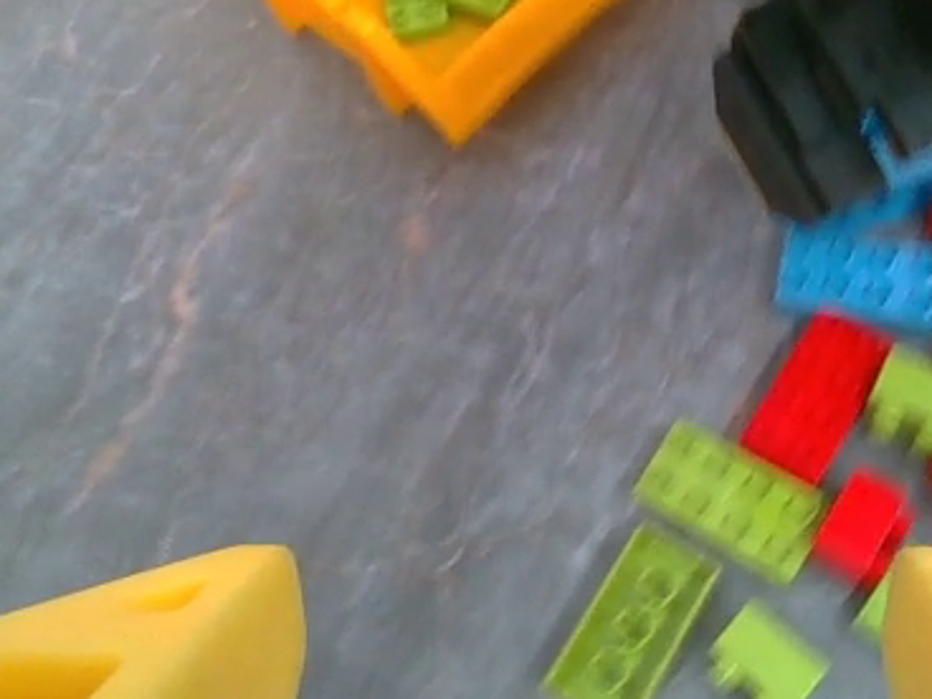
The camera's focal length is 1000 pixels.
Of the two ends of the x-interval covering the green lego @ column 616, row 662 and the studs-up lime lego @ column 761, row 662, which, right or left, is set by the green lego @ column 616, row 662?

left

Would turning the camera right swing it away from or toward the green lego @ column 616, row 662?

toward

